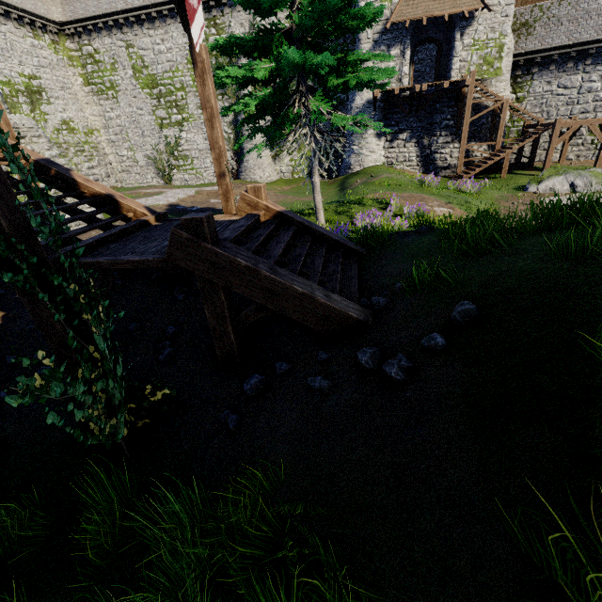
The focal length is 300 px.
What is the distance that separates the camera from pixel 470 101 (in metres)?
20.2

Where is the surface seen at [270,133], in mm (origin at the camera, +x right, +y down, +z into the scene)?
(-1012, -5556, 9961)

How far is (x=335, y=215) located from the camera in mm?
13148

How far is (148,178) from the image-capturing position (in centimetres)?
3100

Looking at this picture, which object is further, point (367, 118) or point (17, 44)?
point (17, 44)

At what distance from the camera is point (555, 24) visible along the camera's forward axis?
66.6 ft

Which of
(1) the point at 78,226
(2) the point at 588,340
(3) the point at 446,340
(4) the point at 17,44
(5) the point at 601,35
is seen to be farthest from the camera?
(4) the point at 17,44

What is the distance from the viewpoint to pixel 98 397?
3.53 metres

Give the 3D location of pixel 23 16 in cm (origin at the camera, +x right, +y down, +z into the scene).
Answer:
(-2089, -2139, 2262)

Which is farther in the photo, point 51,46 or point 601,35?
point 51,46

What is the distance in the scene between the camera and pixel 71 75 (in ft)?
88.0

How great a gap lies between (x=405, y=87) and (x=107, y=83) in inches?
1031

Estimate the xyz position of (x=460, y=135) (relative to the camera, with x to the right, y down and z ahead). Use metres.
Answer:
(11.93, -12.36, 22.53)

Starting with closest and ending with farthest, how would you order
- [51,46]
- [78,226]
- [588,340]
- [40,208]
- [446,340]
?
[588,340] < [446,340] < [40,208] < [78,226] < [51,46]

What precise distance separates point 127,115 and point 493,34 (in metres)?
30.3

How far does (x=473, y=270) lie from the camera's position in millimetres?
4113

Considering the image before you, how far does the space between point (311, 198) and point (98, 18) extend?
78.1 ft

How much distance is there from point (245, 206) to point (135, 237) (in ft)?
7.82

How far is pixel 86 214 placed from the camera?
650 centimetres

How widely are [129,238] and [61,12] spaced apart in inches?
1322

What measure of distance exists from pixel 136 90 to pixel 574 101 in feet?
116

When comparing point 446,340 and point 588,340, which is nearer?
point 588,340

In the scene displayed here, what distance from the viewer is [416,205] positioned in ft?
41.3
